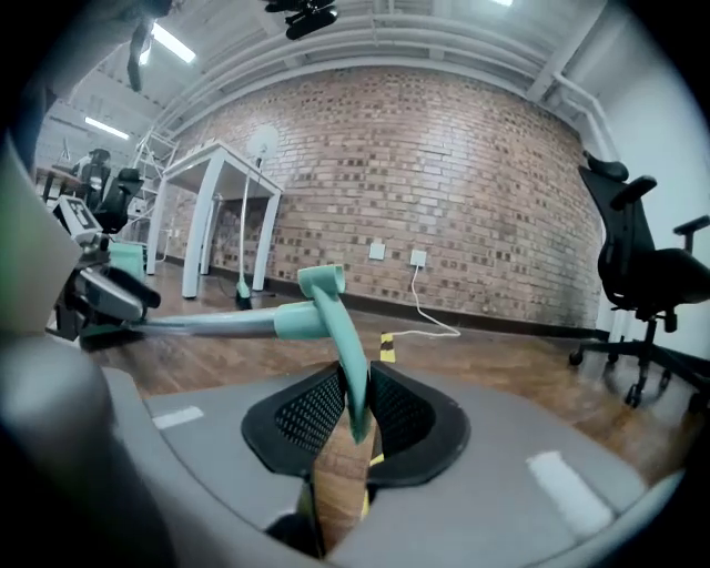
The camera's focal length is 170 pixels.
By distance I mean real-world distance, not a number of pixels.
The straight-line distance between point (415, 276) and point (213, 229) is 178.9 cm.
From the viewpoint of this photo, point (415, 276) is 99.6 cm away.
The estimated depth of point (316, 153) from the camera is 107.8 cm.
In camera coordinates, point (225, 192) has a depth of 101.9 cm.
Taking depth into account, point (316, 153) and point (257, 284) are 107.3 cm apart.
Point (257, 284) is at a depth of 108.3 cm.
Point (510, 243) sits 88.3 cm from the camera.
